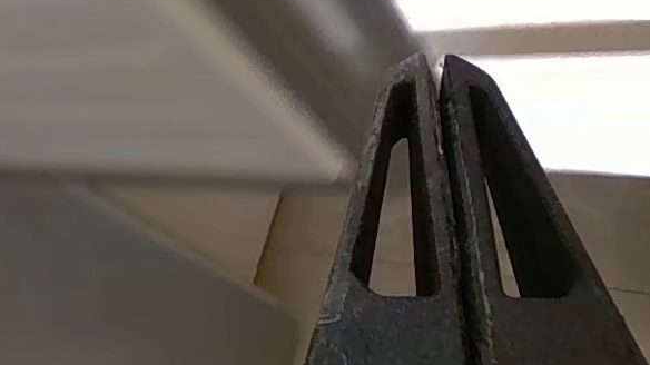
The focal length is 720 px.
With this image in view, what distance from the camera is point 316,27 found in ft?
1.140

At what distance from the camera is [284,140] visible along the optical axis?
430 millimetres

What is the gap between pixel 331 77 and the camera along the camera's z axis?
1.229 ft

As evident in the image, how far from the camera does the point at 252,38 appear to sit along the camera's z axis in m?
0.350

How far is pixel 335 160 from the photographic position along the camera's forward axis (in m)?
0.440

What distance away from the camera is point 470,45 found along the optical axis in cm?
46.9

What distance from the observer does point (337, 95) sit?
15.13 inches

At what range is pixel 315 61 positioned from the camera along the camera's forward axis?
365mm
